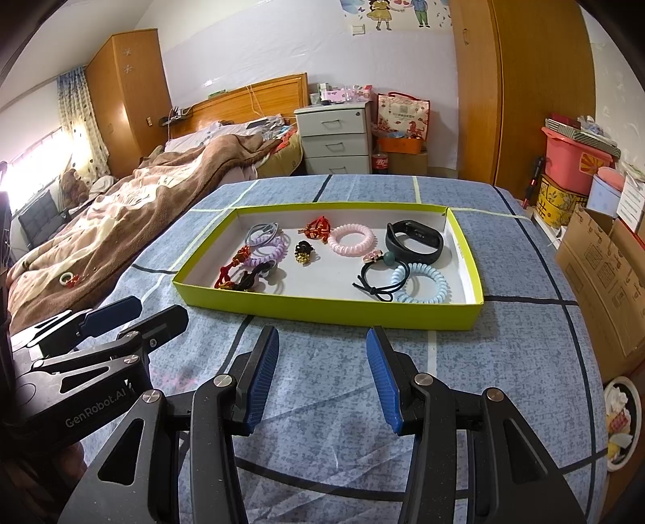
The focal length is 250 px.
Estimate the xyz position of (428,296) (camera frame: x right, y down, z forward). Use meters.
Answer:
(0.094, 0.022, 0.203)

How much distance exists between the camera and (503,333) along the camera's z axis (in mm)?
159

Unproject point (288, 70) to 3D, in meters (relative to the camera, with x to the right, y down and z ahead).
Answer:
(-0.235, -1.463, 1.369)

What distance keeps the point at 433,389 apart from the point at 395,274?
0.154 m

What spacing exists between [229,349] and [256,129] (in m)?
1.559

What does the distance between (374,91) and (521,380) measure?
1797 millimetres

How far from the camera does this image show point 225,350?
18.9cm

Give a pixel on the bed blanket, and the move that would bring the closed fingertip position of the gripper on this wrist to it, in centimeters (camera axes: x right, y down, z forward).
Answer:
[133, 214], offset (-63.0, -22.7, 51.5)

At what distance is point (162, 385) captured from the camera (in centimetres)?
16.5

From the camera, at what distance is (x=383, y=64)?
118.9 centimetres

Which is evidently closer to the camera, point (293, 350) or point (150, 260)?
point (293, 350)

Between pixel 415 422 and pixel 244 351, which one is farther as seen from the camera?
pixel 244 351

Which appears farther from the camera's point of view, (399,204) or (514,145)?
(514,145)

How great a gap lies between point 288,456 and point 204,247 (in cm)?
23.1

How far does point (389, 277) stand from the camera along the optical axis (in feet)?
0.741

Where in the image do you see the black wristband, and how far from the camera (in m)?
(415, 243), 0.259 m

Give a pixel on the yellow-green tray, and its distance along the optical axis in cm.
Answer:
(323,312), 18.6 cm

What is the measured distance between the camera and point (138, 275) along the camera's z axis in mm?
287

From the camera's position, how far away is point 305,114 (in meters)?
1.169

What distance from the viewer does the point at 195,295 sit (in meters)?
0.214
